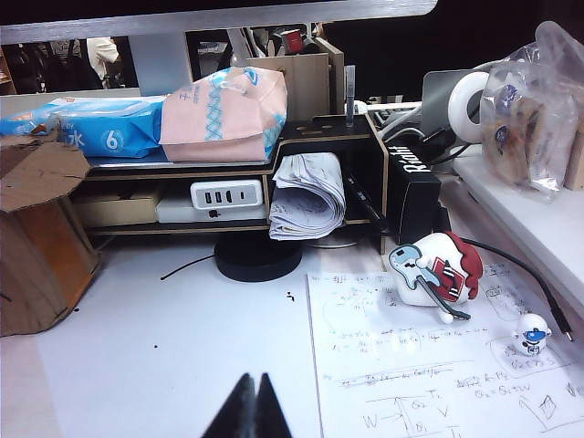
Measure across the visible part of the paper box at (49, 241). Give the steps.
Physical size ≈ 17.2 cm
Edges: (49, 141), (49, 328)
Size in the image = 328 − 141 = 187 px
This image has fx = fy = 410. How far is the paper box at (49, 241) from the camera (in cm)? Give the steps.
Distance = focal length × physical size / size in the image = 410 × 17.2 / 187 = 37.7 cm
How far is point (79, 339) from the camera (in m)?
0.373
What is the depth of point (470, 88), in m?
0.542
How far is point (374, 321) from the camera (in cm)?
37.4
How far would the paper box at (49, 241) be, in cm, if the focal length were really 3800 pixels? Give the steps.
Distance = focal length × physical size / size in the image = 3800 × 17.2 / 187 = 349.5 cm
